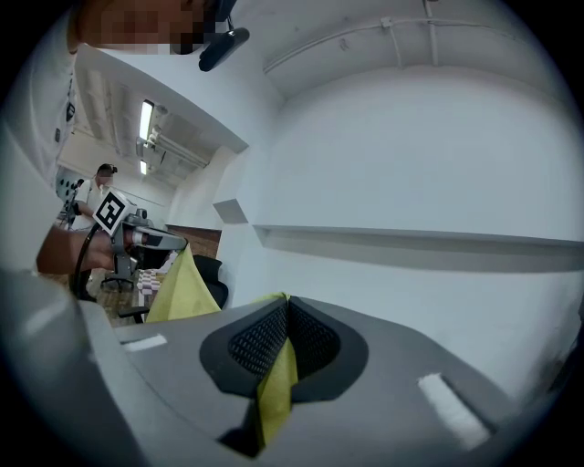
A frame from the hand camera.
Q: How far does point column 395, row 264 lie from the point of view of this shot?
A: 57.0 cm
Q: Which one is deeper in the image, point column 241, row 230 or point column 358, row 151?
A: point column 241, row 230
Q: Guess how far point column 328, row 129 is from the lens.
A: 82.3 cm
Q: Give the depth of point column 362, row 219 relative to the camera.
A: 57.4 cm
